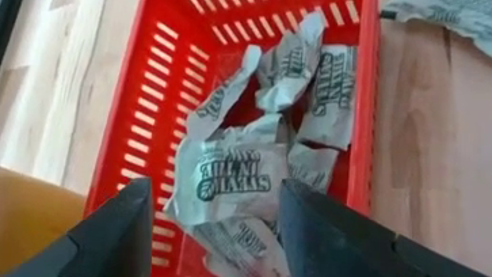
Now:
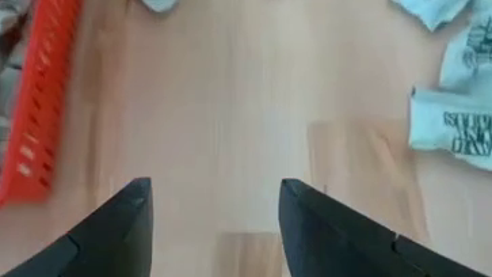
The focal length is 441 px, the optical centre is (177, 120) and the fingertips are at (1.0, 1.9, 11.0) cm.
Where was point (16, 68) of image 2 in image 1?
[311, 146]
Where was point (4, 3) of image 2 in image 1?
[288, 66]
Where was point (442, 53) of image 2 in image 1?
out of view
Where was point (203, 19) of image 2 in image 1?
out of view
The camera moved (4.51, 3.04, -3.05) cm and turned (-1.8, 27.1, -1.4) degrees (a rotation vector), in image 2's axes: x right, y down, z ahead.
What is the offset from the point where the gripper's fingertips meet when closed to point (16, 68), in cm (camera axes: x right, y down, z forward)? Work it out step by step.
In image 1: (311, 146)
Lens distortion: small
Corrected for the turn = (311, 146) rotated by (1.8, -27.1, 1.4) degrees = (97, 132)
Parallax in x = 97 - 16 = 81 px
Pixels from centre = 97 - 177 = -80 px
Depth = (focal length * move right - pixels from centre * move ahead) / parallax = (441 * 4.51 - (-80) * (-3.05)) / 81 = (1988.91 - 244) / 81 = 1744.91 / 81 = 21.5 cm
Right of the camera = (x - centre x) * depth / focal length = (16 - 177) * 21.5 / 441 = -7.8 cm
Down from the camera = (y - centre y) * depth / focal length = (68 - 120) * 21.5 / 441 = -2.5 cm
From the fingertips = (right, down, depth) - fingertips = (-7.8, -2.5, 21.5) - (1.0, 1.9, 11.0) = (-8.8, -4.4, 10.5) cm
Would closing now pinch that exact spot? no
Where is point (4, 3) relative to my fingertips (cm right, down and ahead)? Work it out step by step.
In image 1: (288, 66)
Lens distortion: small
Corrected for the turn = (288, 66) rotated by (1.8, -27.1, 1.4) degrees = (77, 52)
Parallax in x = 77 - 4 = 73 px
Pixels from centre = 77 - 177 = -100 px
Depth = (focal length * move right - pixels from centre * move ahead) / parallax = (441 * 4.51 - (-100) * (-3.05)) / 73 = (1988.91 - 305) / 73 = 1683.91 / 73 = 23.1 cm
Right of the camera = (x - centre x) * depth / focal length = (4 - 177) * 23.1 / 441 = -9.1 cm
Down from the camera = (y - centre y) * depth / focal length = (3 - 120) * 23.1 / 441 = -6.1 cm
From the fingertips = (right, down, depth) - fingertips = (-9.1, -6.1, 23.1) - (1.0, 1.9, 11.0) = (-10.1, -8.0, 12.1) cm
Would closing now pinch that exact spot? no
